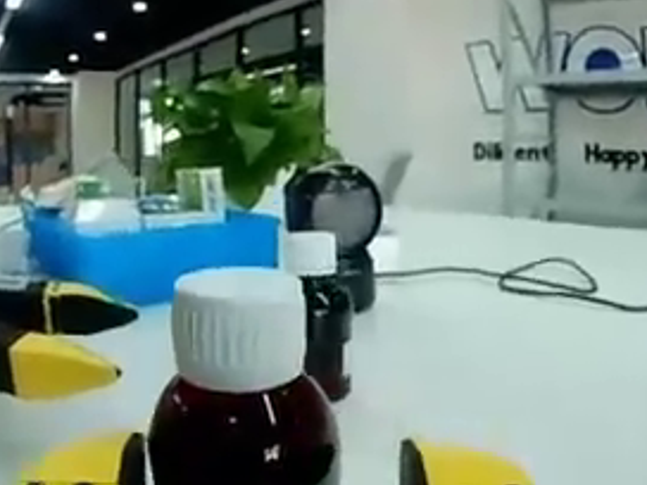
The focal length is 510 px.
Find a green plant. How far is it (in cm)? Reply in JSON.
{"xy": [246, 124], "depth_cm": 79.8}
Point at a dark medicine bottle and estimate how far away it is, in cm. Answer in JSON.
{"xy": [246, 429], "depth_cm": 9.4}
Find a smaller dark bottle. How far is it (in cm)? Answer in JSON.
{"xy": [308, 250], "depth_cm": 28.5}
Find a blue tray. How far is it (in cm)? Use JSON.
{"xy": [134, 267], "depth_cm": 47.1}
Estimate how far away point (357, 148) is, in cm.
343.0
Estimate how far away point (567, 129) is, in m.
2.42
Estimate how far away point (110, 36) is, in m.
5.83
